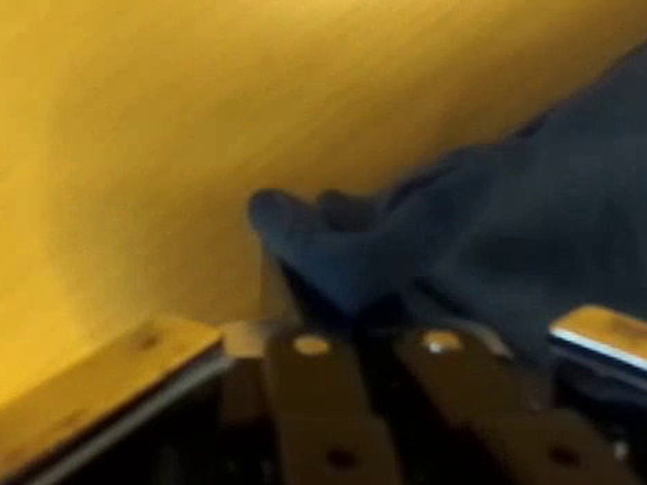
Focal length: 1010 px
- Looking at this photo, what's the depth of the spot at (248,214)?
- 242 millimeters
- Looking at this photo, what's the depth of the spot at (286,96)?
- 239 millimeters
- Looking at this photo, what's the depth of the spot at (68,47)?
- 224 millimeters
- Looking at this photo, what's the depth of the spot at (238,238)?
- 247 millimeters
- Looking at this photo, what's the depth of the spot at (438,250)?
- 234 millimeters
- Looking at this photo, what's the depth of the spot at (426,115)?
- 249 millimeters
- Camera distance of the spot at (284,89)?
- 238 millimeters
